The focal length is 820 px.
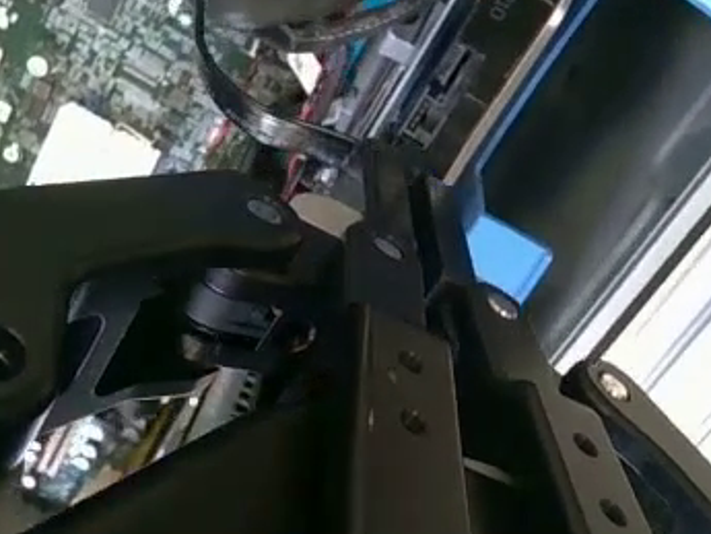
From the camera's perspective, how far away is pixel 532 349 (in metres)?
0.12

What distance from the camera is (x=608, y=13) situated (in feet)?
0.98

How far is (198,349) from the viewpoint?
10.8 cm

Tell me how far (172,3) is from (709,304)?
0.872 ft

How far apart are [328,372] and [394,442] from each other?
17 millimetres

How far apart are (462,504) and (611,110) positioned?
0.687 feet

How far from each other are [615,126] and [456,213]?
12.3 cm

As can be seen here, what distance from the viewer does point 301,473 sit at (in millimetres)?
83

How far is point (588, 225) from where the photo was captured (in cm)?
23.0

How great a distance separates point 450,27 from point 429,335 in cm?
10.9

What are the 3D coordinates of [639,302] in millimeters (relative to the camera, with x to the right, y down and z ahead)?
(68, 8, 194)

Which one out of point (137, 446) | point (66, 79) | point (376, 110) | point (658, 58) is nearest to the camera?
point (376, 110)

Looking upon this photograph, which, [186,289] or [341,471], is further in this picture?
[186,289]

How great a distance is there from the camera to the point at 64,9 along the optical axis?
320mm

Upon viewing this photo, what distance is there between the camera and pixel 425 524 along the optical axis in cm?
7.3

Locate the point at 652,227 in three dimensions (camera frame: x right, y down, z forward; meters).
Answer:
(0.071, -0.009, 0.195)

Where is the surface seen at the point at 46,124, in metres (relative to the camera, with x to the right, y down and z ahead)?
(-0.129, -0.059, 0.340)

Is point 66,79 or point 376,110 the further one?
point 66,79

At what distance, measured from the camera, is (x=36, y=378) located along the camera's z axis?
0.07 m

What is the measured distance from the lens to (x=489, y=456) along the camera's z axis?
0.10 meters

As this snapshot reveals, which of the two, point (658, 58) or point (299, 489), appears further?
point (658, 58)

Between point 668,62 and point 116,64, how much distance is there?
21.1cm

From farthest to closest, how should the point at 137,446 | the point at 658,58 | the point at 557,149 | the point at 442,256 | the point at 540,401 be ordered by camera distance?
the point at 137,446 → the point at 557,149 → the point at 658,58 → the point at 442,256 → the point at 540,401
